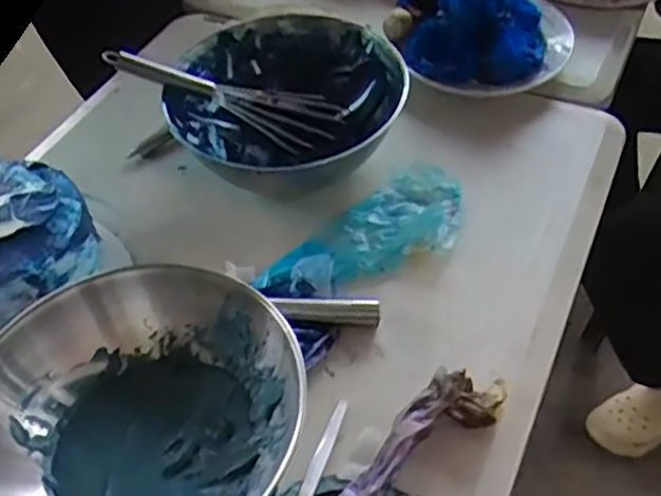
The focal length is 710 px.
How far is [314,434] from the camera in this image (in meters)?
0.576

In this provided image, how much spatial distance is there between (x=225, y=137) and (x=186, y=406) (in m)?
0.334

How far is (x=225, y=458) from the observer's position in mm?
529

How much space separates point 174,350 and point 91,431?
91 millimetres

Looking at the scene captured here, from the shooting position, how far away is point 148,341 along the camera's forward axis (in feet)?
1.945

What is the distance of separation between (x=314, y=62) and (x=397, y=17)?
4.23 inches

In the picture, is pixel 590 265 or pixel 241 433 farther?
pixel 590 265

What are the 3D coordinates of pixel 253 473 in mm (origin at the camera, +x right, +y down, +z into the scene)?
(-57, 167, 522)

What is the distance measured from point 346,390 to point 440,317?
0.110 m

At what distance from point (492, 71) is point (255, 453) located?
0.538 metres

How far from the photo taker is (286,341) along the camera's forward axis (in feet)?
1.743

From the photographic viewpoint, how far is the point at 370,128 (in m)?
0.781

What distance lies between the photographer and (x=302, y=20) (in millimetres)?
796

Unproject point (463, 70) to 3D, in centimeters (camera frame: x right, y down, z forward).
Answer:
(14.4, -19.3, 76.7)

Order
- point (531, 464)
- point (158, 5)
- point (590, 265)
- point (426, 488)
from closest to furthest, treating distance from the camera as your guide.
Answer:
point (426, 488), point (158, 5), point (590, 265), point (531, 464)

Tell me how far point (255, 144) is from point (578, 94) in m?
0.380

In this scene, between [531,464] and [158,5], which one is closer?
[158,5]

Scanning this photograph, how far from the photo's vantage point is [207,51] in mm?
774

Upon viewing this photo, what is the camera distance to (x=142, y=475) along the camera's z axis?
539 millimetres

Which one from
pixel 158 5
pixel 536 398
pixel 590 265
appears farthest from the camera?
pixel 590 265

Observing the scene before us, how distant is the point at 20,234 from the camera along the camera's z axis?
0.609 metres

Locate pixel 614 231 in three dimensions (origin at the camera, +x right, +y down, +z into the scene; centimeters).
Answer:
(41.1, -2.4, 102.6)
